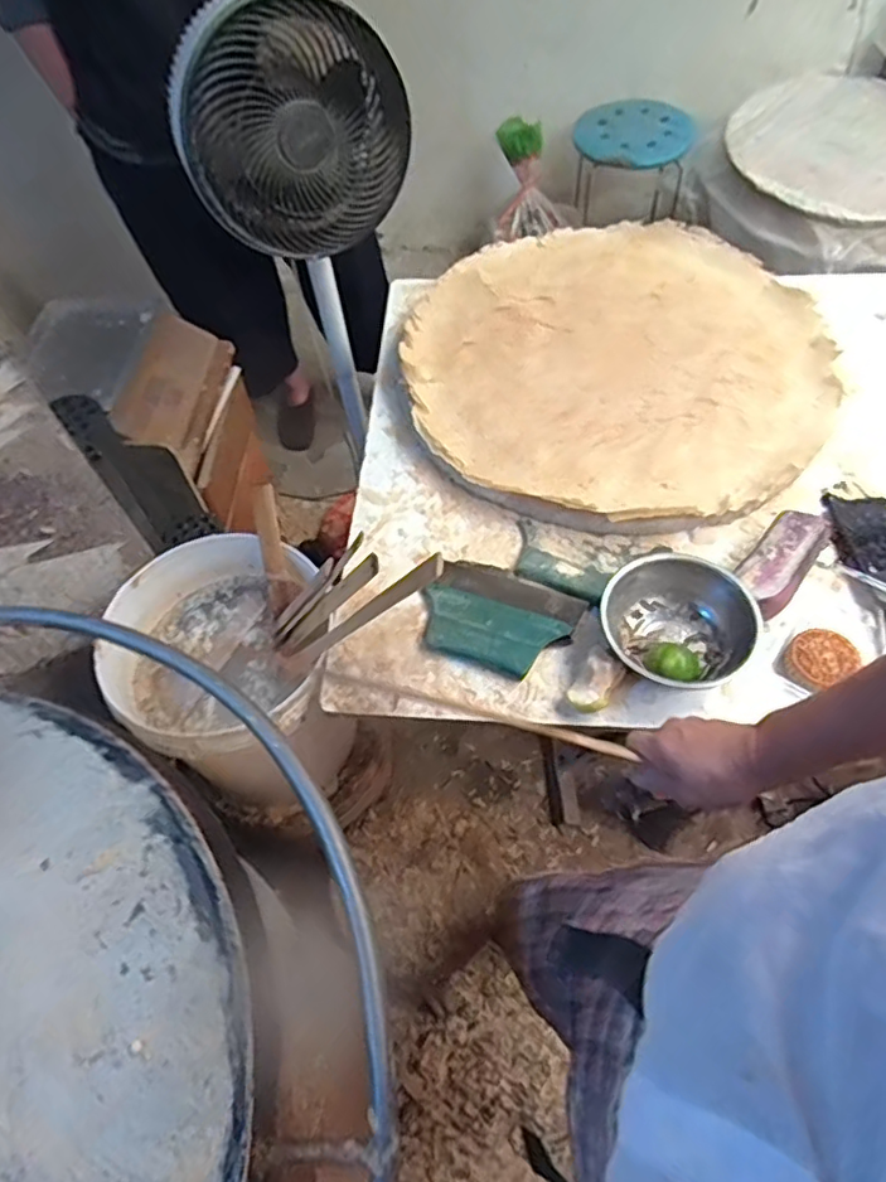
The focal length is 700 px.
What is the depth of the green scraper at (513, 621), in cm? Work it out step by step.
Edges: (421, 594), (569, 642)
Physical span ≈ 18.4 cm
Apparent span = √((569 − 421)² + (642 − 594)²) = 156 px
Depth = focal length × physical span ÷ apparent span = 700 × 18.4 ÷ 156 = 82.6 cm
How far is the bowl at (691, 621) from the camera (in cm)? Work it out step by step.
Edges: (599, 621), (764, 621)
Physical span ≈ 18.4 cm
Apparent span = 764 − 599 = 165 px
Depth = focal length × physical span ÷ apparent span = 700 × 18.4 ÷ 165 = 78.1 cm
